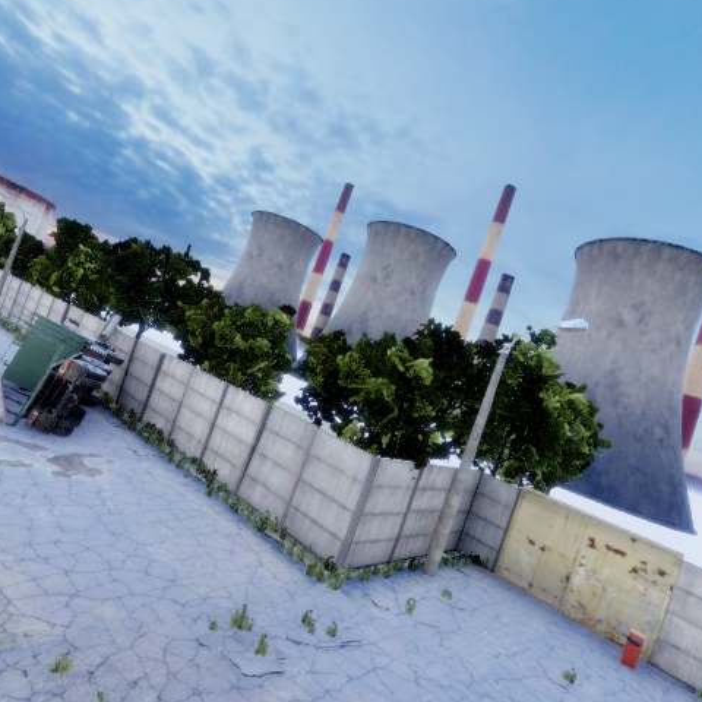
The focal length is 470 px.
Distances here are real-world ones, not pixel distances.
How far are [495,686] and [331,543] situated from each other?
5811mm

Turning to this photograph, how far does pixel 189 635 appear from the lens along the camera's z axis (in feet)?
30.4

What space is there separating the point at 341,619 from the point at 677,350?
88.0 meters

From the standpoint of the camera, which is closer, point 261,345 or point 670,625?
point 670,625

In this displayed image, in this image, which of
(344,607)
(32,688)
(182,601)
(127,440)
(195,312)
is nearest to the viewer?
(32,688)

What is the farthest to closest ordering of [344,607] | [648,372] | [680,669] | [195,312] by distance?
[648,372]
[195,312]
[680,669]
[344,607]

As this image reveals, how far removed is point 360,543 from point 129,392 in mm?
15961

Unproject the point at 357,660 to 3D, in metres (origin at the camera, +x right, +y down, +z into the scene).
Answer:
(0.15, 6.94, 10.44)

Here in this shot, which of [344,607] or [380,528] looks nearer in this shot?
[344,607]

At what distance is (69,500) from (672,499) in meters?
84.9

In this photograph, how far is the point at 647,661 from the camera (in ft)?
53.4

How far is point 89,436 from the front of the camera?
61.6 ft

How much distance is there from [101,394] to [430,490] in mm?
19055

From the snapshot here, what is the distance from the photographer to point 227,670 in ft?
28.5

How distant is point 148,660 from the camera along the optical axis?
8244 millimetres

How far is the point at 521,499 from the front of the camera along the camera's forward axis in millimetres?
19930

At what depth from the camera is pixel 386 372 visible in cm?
1926

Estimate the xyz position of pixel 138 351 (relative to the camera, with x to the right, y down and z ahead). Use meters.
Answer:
(-11.46, 0.08, 25.08)

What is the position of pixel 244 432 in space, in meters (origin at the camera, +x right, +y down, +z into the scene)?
(-4.24, 3.28, 18.65)

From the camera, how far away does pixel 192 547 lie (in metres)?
12.8

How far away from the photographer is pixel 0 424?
53.9 ft

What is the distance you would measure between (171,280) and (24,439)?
16.5 metres

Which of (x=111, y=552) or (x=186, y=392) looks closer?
(x=111, y=552)
